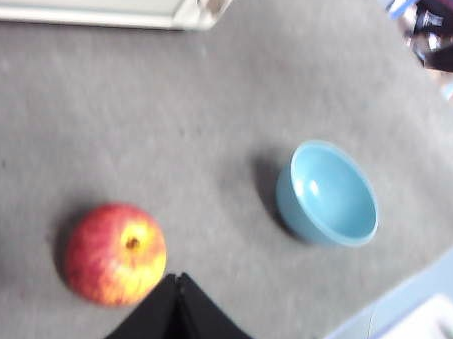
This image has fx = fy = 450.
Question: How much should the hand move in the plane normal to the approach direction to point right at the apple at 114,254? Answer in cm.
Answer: left 4.8 cm; down 8.9 cm

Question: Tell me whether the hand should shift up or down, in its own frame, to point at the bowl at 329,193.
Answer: down

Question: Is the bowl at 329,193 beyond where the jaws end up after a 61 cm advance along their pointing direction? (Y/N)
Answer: N

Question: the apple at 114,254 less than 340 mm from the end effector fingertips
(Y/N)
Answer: Y

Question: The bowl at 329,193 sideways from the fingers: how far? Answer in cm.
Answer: right 17.8 cm

